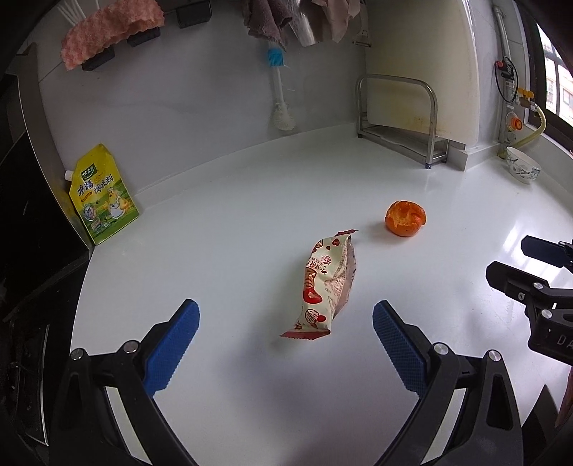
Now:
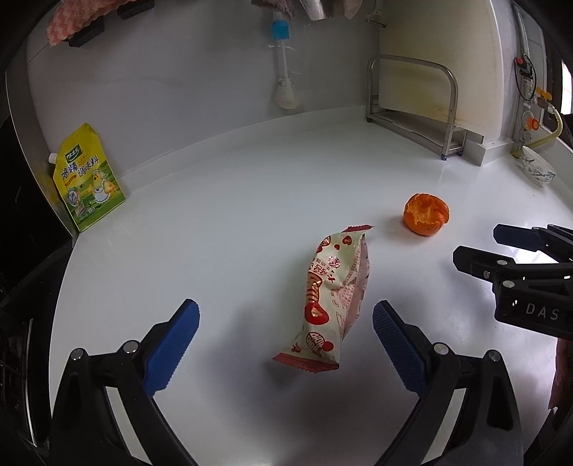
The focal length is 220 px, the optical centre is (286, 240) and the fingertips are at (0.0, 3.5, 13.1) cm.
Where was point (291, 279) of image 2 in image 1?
[290, 275]
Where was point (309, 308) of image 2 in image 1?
[306, 292]
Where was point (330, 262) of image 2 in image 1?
[323, 259]
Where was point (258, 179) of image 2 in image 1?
[260, 195]
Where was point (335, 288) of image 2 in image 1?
[327, 280]
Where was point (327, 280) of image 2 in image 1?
[320, 273]
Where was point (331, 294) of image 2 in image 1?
[324, 284]
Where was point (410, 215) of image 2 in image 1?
[390, 219]
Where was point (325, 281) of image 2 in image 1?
[319, 273]
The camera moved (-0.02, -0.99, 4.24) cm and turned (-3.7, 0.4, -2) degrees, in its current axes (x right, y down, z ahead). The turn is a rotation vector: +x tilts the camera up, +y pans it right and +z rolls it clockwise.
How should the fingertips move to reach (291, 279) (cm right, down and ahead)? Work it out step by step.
Match in image 1: (290, 275)
Lens distortion: small
Corrected for the turn = (290, 275) rotated by (3.7, -0.4, 2) degrees = (287, 261)
Disparity in y = 261 − 279 = -18 px
Pixels from centre = 261 − 240 = 21 px
Depth = (focal length × move down − pixels from centre × move ahead) / disparity = (220 × (-0.99) − 21 × 4.24) / (-18) = (-217.8 − 89.04) / (-18) = -306.84 / (-18) = 17.0 cm
Right of the camera = (x − centre x) × depth / focal length = (291 − 286) × 17.0 / 220 = 0.4 cm
Down from the camera = (y − centre y) × depth / focal length = (279 − 240) × 17.0 / 220 = 3.0 cm
From the fingertips = (right, down, depth) − fingertips = (0.4, 3.0, 17.0) − (0.0, 3.5, 13.1) = (0.4, -0.5, 3.9) cm
Between the fingers? no
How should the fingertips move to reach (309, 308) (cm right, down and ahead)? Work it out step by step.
Match in image 1: (306, 292)
Lens distortion: small
Corrected for the turn = (306, 292) rotated by (3.7, -0.4, 2) degrees = (303, 278)
Disparity in y = 278 − 308 = -30 px
Pixels from centre = 278 − 240 = 38 px
Depth = (focal length × move down − pixels from centre × move ahead) / disparity = (220 × (-0.99) − 38 × 4.24) / (-30) = (-217.8 − 161.12) / (-30) = -378.92 / (-30) = 12.6 cm
Right of the camera ≈ 1.3 cm
Down from the camera ≈ 4.1 cm
From the fingertips = (right, down, depth) − fingertips = (1.3, 4.1, 12.6) − (0.0, 3.5, 13.1) = (1.3, 0.6, -0.5) cm
Between the fingers? yes
